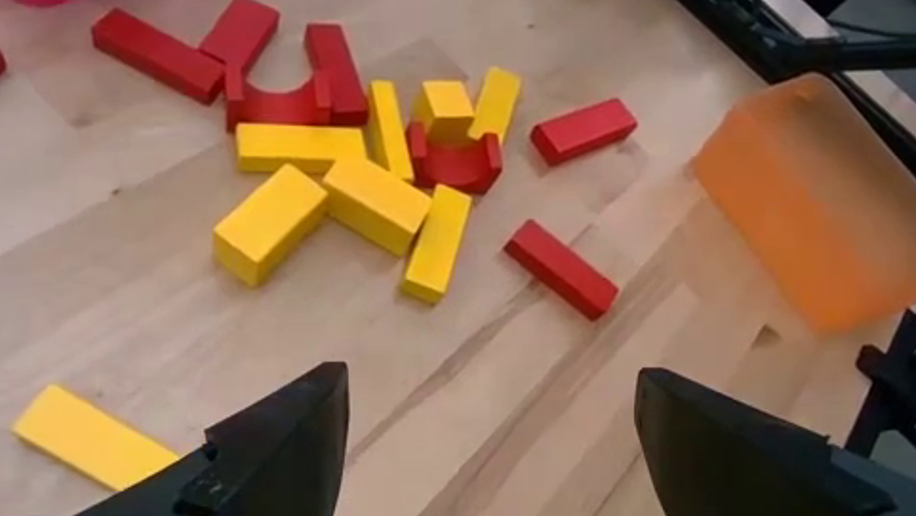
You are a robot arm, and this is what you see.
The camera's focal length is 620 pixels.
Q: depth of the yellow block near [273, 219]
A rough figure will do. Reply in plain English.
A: The scene depth at the yellow block near [273, 219] is 13 in.
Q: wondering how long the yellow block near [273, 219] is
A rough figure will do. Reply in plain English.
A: The overall length of the yellow block near [273, 219] works out to 3 in.
